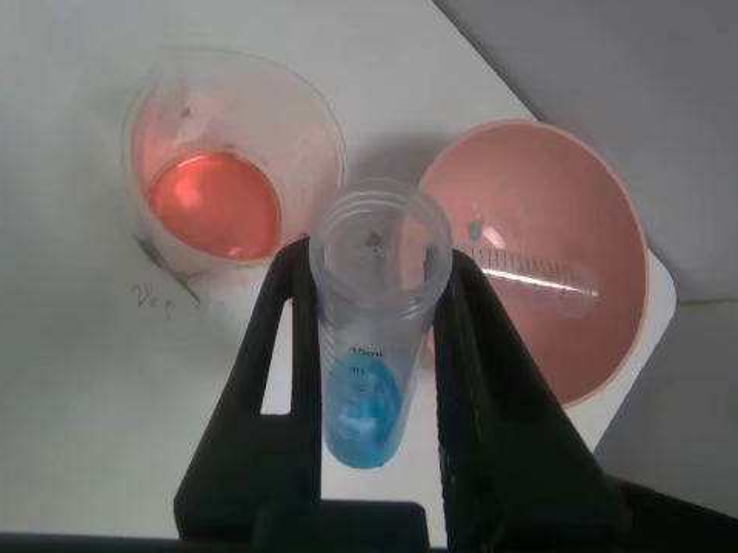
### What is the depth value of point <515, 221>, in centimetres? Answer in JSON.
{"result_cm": 31.7}

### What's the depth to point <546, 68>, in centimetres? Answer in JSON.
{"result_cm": 32.8}

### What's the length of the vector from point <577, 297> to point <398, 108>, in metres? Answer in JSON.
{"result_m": 0.159}

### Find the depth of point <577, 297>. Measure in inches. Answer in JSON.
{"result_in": 12.0}

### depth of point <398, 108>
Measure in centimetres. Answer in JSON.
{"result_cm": 32.0}

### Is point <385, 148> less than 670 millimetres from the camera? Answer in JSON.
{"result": true}

